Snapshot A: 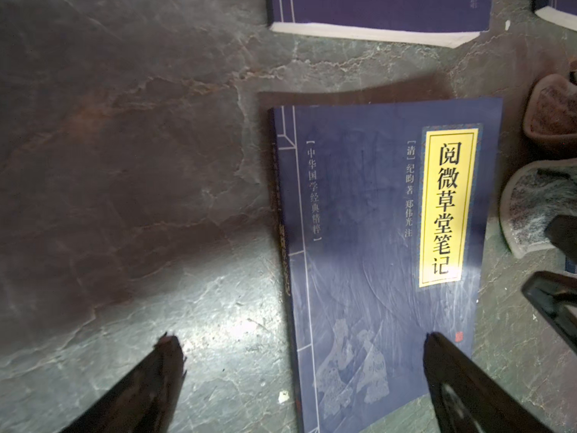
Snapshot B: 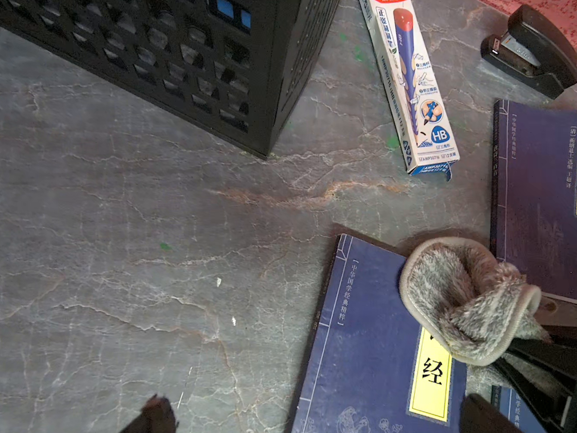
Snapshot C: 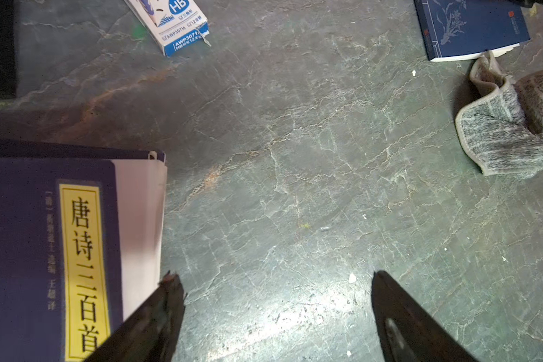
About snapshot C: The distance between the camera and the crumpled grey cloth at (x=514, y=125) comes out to 11.2 inches.
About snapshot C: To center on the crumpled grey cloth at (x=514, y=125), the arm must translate right.
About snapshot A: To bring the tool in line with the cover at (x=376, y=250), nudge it right.
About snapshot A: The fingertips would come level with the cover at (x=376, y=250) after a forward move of 2.6 inches.
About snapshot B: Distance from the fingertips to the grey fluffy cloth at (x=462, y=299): 7.0 inches.
